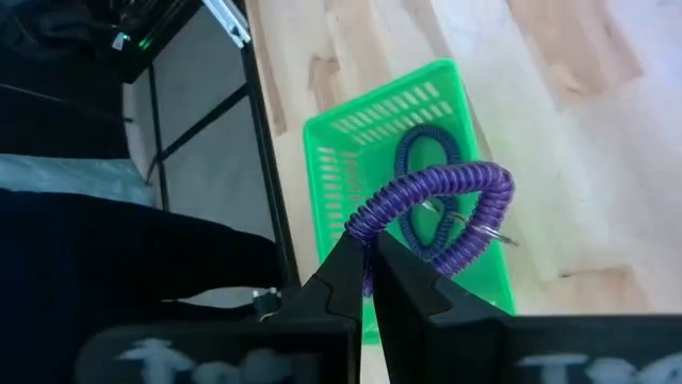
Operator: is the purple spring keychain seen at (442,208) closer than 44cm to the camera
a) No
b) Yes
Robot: b
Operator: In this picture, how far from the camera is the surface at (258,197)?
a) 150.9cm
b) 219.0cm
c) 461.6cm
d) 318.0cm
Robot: a
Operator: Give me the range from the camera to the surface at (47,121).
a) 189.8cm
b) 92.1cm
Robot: a
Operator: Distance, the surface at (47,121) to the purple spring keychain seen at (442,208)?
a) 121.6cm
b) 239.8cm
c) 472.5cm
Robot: b
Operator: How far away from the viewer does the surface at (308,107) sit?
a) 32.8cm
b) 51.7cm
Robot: a
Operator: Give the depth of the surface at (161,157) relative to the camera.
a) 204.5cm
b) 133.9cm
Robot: a
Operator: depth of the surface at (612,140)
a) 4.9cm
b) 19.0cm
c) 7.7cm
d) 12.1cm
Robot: b
